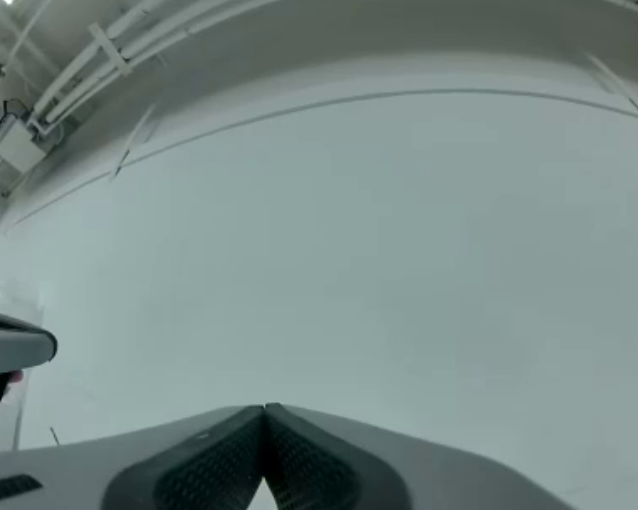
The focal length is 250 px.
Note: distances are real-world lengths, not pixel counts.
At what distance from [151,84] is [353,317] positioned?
2.90 meters

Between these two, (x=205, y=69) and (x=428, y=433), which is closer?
(x=428, y=433)

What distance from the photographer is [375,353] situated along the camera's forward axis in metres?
0.47

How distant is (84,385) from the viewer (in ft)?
1.79

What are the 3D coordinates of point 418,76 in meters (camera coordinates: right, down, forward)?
(0.445, -0.758, 0.975)

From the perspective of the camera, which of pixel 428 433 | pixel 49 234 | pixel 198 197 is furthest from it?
pixel 49 234

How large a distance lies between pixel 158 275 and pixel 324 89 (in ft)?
3.38

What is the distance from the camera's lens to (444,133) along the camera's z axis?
0.76m

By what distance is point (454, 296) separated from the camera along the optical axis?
49.9 centimetres

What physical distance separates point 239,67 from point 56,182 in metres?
2.13

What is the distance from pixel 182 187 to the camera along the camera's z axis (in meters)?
0.92

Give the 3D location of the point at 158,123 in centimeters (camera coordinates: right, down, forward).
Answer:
(-105.6, -94.5, 144.1)

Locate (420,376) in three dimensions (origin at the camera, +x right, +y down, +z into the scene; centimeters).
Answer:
(19.3, 21.7, 43.0)

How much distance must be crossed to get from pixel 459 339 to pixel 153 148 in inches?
62.93

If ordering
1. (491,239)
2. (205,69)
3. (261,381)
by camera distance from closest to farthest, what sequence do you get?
(261,381), (491,239), (205,69)

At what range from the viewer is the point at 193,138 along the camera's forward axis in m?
1.11

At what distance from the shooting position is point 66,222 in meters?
1.15

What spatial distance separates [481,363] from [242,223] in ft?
2.23

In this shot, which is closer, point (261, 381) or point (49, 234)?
point (261, 381)

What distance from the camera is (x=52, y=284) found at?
86.5 centimetres

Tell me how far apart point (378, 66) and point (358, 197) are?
2.886ft

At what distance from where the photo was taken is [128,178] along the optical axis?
111.9 cm

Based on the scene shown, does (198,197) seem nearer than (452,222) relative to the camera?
No
